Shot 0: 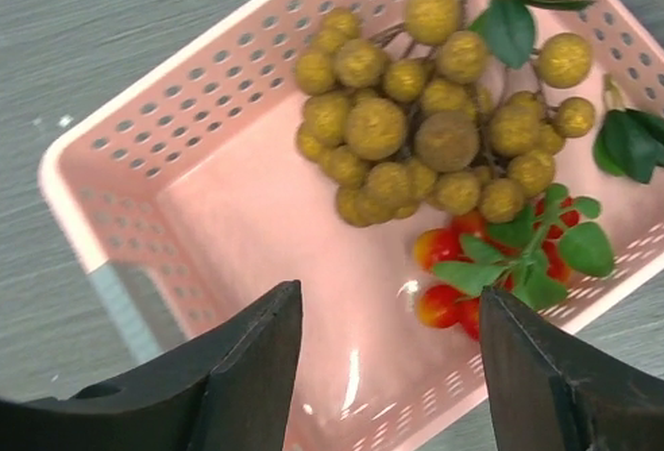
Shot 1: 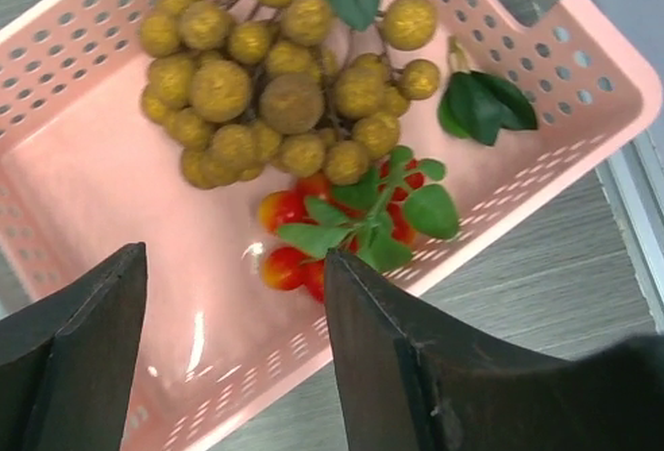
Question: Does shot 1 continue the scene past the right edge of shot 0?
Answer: Yes

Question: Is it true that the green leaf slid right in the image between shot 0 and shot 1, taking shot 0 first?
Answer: No

